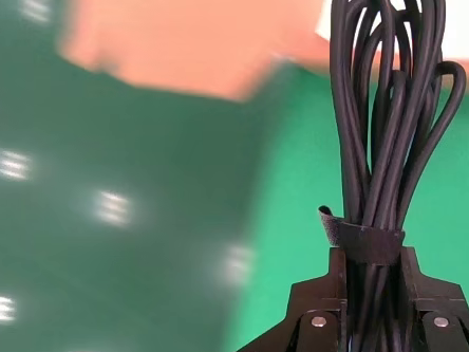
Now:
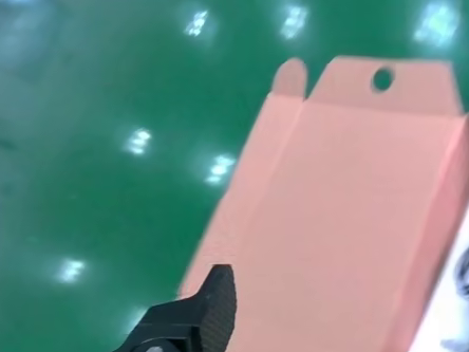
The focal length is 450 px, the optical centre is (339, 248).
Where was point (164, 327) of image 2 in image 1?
on the gripper
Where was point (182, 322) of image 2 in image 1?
on the gripper
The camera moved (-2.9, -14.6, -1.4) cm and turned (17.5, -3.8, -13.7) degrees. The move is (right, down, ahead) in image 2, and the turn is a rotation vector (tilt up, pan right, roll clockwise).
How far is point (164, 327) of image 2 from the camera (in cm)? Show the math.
In image 1: it moves with the camera, so can't triangulate
Depth by eye ≈ 11.9 cm
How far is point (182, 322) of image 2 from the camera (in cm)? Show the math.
In image 1: it moves with the camera, so can't triangulate
Depth by eye ≈ 12.1 cm
